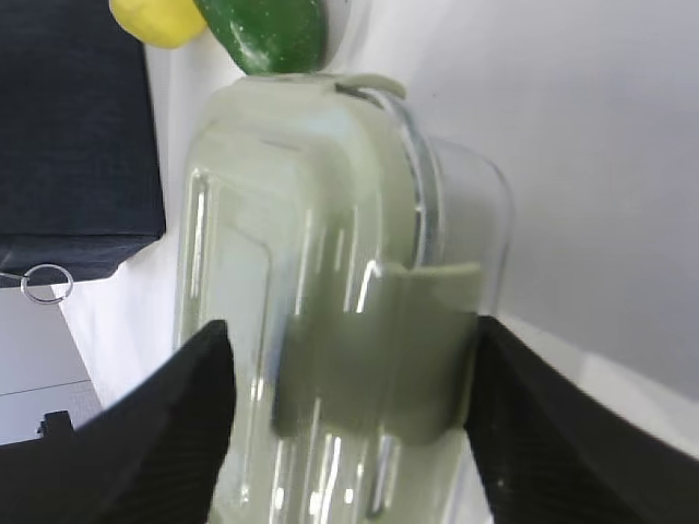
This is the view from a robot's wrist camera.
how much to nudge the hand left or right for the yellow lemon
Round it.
Left by 9 cm

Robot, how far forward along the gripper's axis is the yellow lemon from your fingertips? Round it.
20 cm

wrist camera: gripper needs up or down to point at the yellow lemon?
Up

